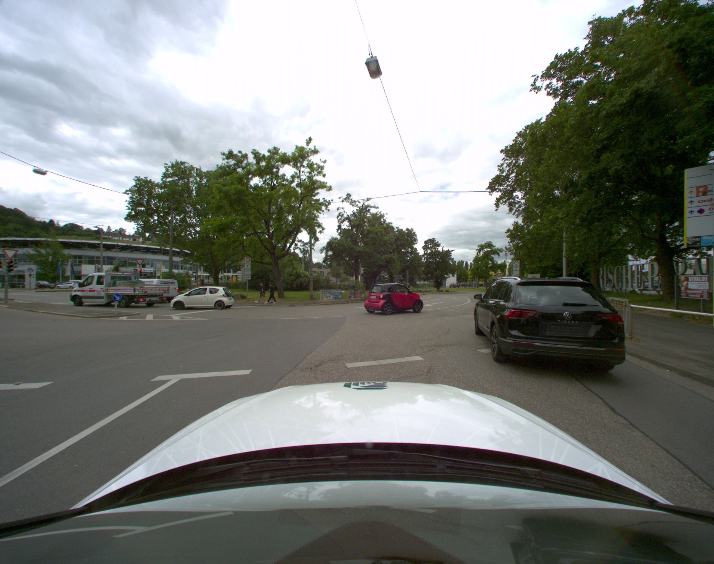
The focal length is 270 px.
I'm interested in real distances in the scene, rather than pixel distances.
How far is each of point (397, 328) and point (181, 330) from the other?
7.21 m

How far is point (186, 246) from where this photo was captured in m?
40.5

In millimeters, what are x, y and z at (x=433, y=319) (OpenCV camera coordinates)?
(2853, 1557, 10720)

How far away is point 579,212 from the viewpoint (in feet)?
49.5

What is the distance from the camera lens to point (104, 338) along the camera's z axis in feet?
25.2

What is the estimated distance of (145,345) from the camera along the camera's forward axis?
267 inches

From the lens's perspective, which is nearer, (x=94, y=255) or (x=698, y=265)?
(x=698, y=265)

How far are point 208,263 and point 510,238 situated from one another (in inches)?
1595

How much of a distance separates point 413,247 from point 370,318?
4183 centimetres

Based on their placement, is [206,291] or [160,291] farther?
[160,291]

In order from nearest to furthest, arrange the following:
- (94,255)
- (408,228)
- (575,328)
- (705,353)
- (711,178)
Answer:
(575,328), (711,178), (705,353), (408,228), (94,255)

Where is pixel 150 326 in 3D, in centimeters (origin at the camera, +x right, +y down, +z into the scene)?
(-760, 163, 959)

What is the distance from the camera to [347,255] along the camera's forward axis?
108ft

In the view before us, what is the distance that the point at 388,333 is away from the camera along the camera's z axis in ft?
25.9

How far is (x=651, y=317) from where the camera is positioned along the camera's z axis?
35.4ft

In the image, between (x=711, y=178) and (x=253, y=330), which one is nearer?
(x=711, y=178)

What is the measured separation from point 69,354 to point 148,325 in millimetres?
4120

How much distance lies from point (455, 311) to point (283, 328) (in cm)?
913

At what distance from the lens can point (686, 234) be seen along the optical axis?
28.7ft

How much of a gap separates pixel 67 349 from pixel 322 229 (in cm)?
1786

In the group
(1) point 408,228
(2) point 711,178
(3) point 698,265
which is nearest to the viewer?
(2) point 711,178

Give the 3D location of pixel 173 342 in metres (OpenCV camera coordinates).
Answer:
(-4.97, 1.61, 7.04)

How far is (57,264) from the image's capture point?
67826 millimetres
